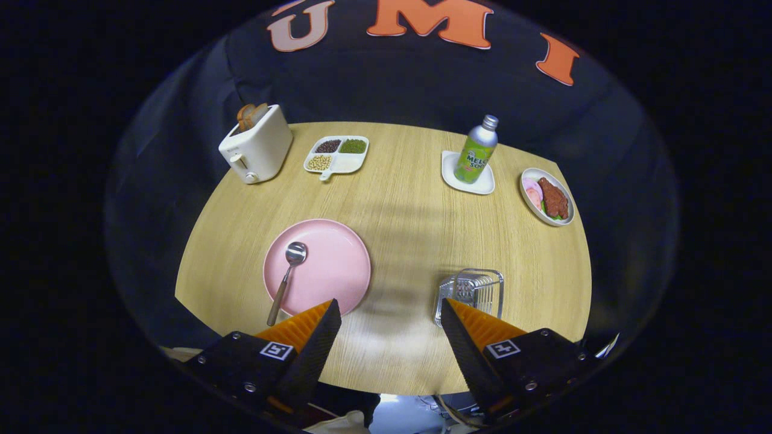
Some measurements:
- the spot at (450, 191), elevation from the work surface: 0.0 centimetres.
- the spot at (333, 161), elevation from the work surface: 2.1 centimetres.
